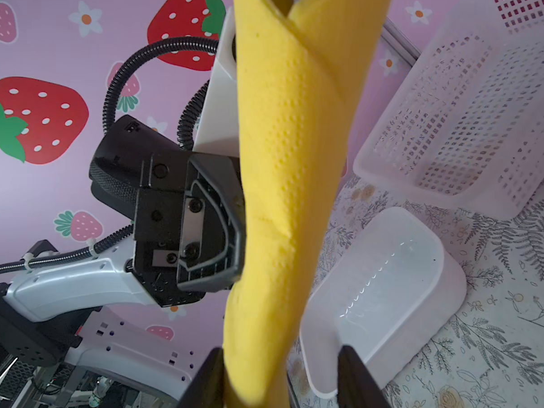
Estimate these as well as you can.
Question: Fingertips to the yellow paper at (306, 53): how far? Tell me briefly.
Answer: 3.3 inches away.

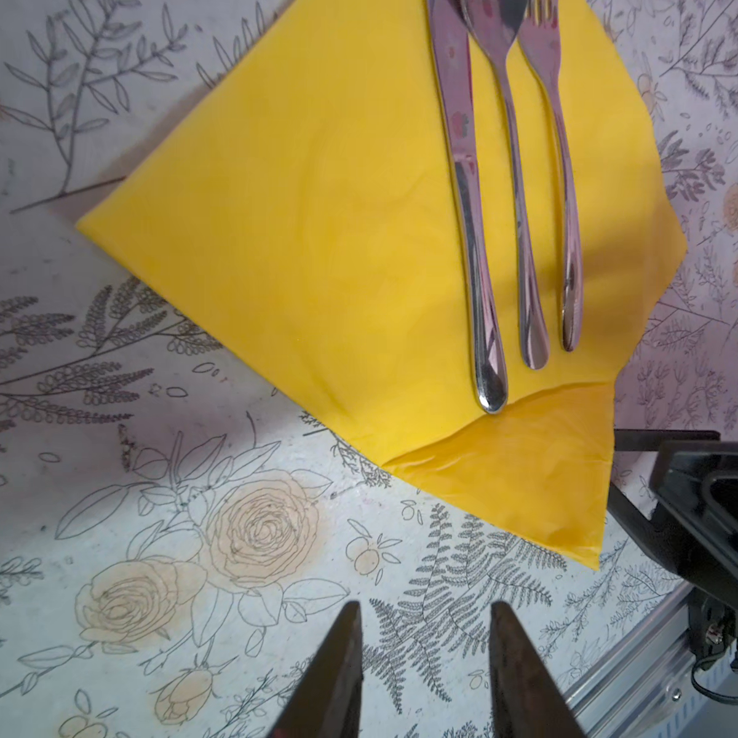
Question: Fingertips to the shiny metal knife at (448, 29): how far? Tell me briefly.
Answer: 7.0 inches away.

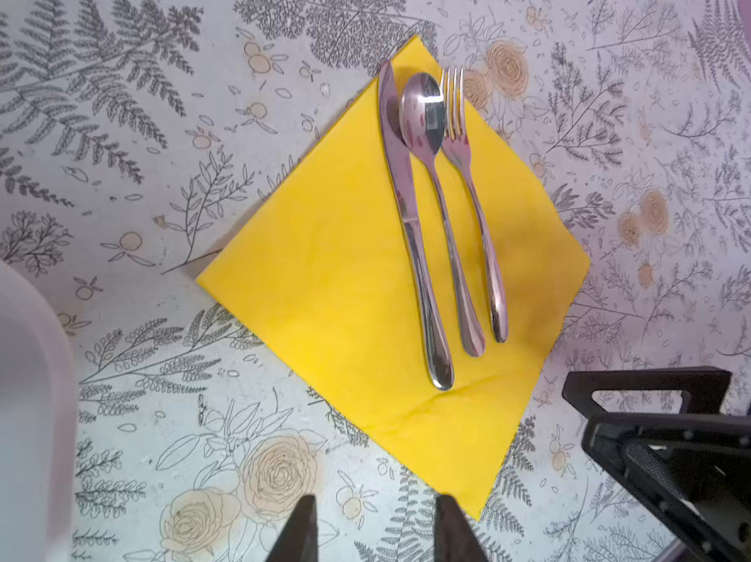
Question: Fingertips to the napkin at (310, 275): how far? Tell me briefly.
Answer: 5.6 inches away.

